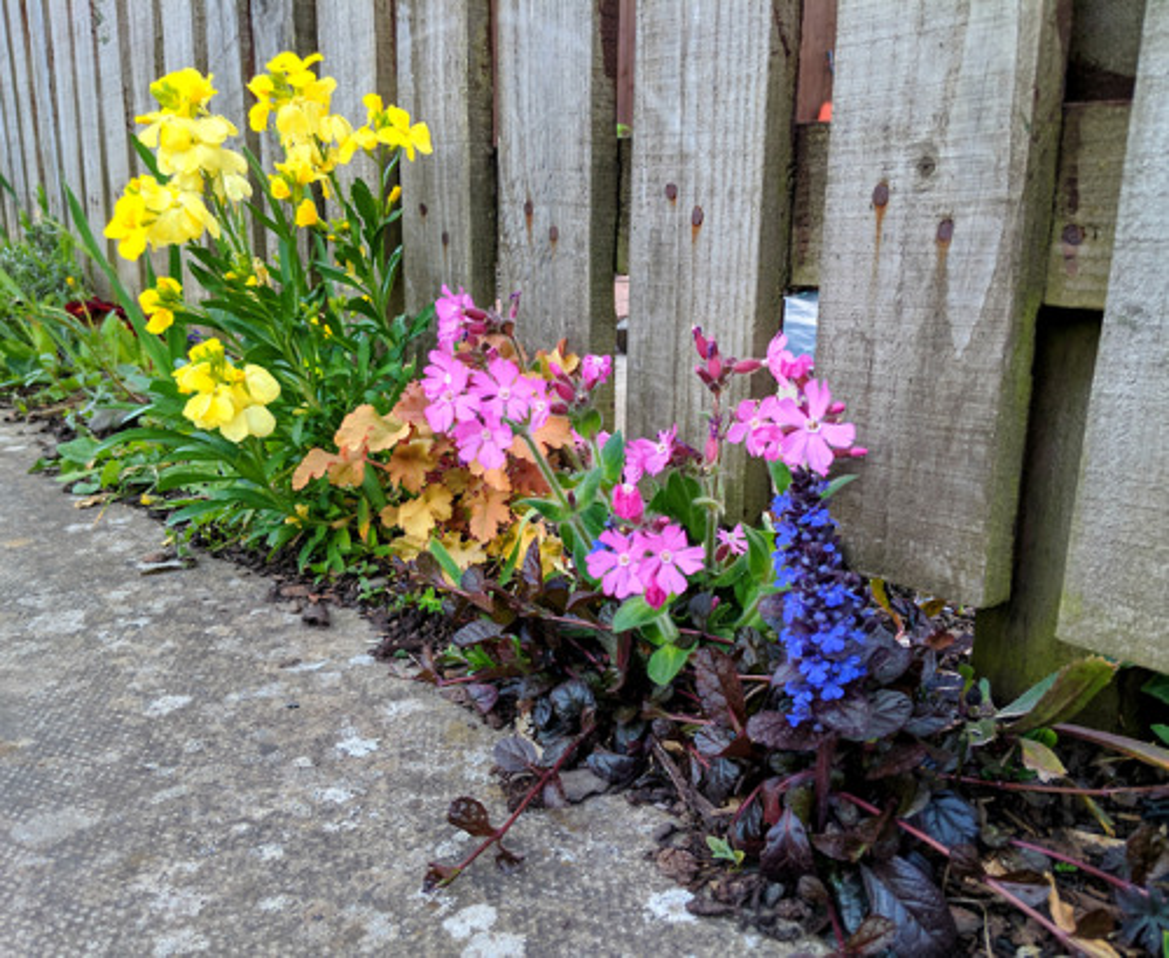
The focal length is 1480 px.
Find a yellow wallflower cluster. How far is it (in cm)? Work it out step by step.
Position in the image: (181, 167)
Edges: (136, 258), (209, 75)
Span in pixels = sqrt((209 - 136)^2 + (258 - 75)^2) = 197 px
Real span ≈ 12.4 cm
Depth = focal length * real span / span in pixels = 1480 * 12.4 / 197 = 93.2 cm
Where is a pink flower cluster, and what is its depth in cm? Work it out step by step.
Position in the image: (793, 417)
Edges: (768, 349), (828, 468)
Span in pixels = sqrt((828 - 768)^2 + (468 - 349)^2) = 133 px
Real span ≈ 6.4 cm
Depth = focal length * real span / span in pixels = 1480 * 6.4 / 133 = 71.2 cm
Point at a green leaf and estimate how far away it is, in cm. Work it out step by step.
Position in the image: (1060, 695)
Edges: (1008, 727), (1114, 664)
Span in pixels = sqrt((1114 - 1008)^2 + (727 - 664)^2) = 123 px
Real span ≈ 5.8 cm
Depth = focal length * real span / span in pixels = 1480 * 5.8 / 123 = 69.8 cm
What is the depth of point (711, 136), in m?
0.85
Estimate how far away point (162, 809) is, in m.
0.74
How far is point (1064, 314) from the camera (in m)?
0.75
